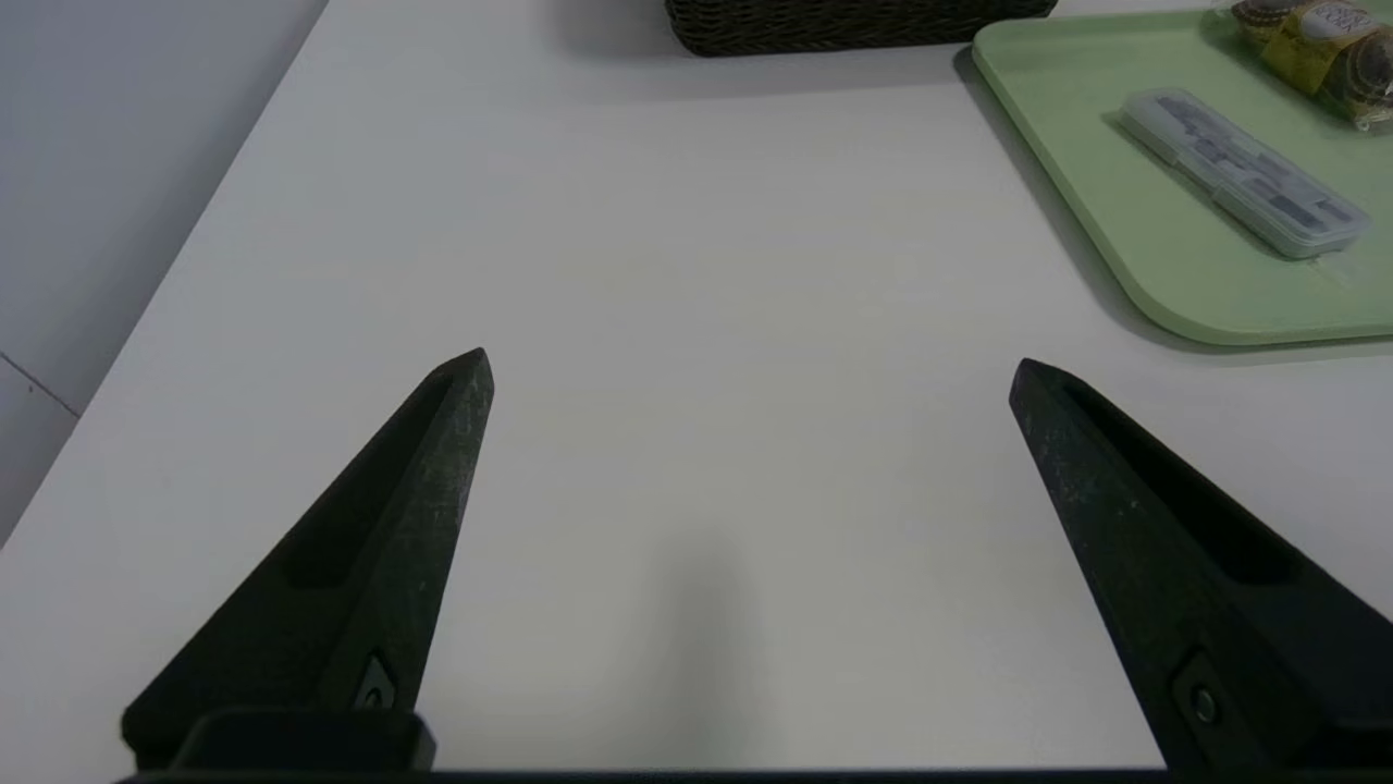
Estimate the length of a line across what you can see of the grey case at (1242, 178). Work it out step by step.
Physical size: about 12.2 cm
Edges: (1126, 99), (1344, 247)
Size in the image = sqrt((1344 - 1126)^2 + (247 - 99)^2) = 263 px
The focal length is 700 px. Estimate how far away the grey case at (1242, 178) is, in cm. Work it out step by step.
Distance from the camera = focal length * physical size / size in the image = 700 * 12.2 / 263 = 32.5 cm
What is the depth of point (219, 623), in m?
0.069
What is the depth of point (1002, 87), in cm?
37.9
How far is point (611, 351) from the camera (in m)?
0.282
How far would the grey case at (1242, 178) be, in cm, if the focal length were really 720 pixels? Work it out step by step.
Distance from the camera = focal length * physical size / size in the image = 720 * 12.2 / 263 = 33.4 cm
